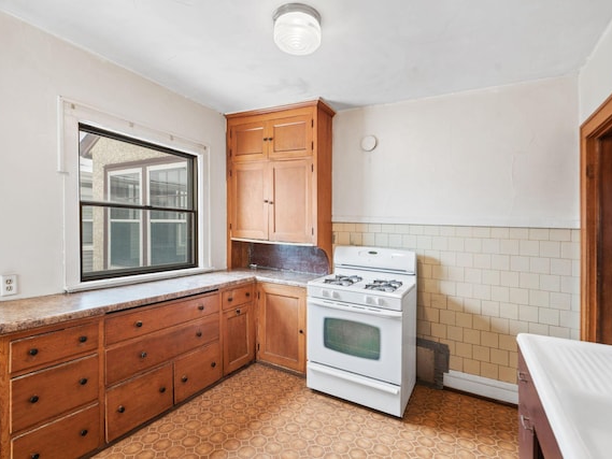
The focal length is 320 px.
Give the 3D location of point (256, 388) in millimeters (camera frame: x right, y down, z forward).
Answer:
(-405, 1295, 2595)

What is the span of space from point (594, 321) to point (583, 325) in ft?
0.33

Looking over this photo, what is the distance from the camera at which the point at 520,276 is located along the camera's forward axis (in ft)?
8.18

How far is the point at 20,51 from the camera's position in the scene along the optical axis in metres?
1.80

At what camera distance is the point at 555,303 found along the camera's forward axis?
7.88ft

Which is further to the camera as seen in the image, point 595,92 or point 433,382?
point 433,382

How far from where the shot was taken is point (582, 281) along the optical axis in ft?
7.51

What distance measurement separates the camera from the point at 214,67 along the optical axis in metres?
2.28

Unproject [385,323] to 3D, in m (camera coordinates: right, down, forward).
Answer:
(0.56, 0.65, 2.26)

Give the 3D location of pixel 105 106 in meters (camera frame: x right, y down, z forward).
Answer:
(-1.42, -0.87, 2.23)

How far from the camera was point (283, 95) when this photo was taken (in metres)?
2.77

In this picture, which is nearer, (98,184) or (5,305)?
(5,305)

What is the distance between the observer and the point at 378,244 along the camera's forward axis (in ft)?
9.84

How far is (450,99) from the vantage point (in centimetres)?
269

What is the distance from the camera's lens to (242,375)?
280 cm

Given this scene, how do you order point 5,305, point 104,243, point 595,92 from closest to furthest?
point 5,305 < point 595,92 < point 104,243

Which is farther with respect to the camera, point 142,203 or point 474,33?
point 142,203

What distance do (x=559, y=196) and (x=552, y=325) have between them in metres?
0.95

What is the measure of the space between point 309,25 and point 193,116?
5.46ft

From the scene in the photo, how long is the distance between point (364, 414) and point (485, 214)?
1.79 m

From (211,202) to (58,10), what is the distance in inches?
70.7

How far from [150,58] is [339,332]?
2390 millimetres

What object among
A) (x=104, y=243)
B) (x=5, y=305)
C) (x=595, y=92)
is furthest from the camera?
(x=104, y=243)
